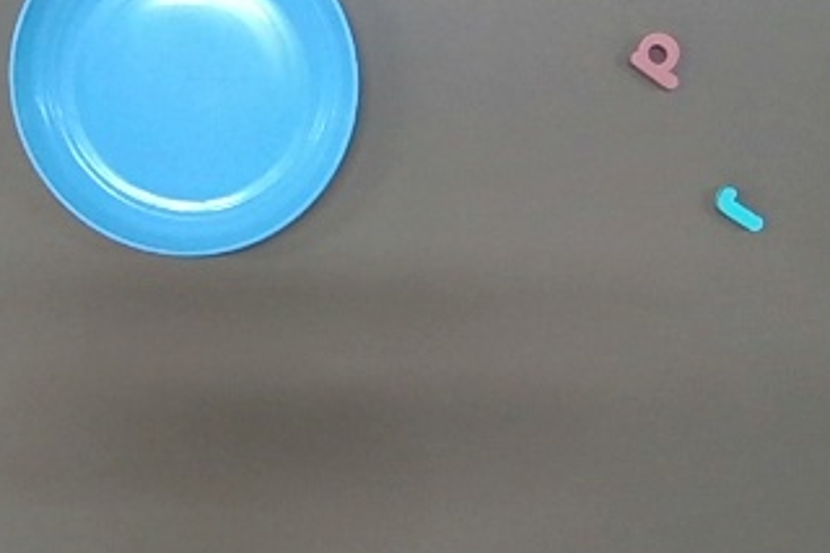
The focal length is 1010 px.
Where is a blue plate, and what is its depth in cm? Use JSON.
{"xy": [182, 42], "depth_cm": 58.4}
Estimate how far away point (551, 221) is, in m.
0.607
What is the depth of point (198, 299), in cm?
61.8
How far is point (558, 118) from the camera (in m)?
0.595
